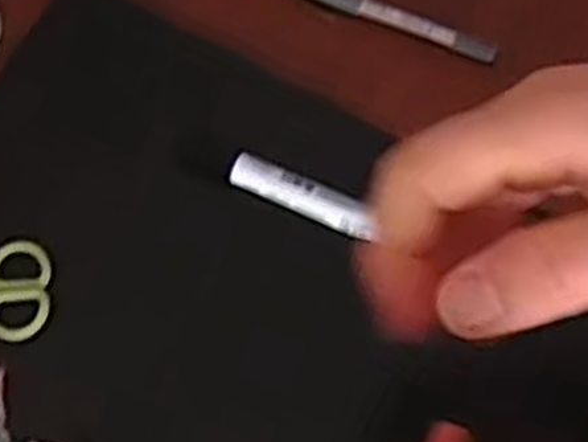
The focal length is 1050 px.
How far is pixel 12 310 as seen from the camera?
55.6 cm

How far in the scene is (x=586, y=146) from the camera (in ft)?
0.814

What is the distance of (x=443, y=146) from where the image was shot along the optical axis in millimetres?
259

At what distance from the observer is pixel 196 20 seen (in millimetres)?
620

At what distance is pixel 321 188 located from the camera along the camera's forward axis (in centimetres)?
55.0

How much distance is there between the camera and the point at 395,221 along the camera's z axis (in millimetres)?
267
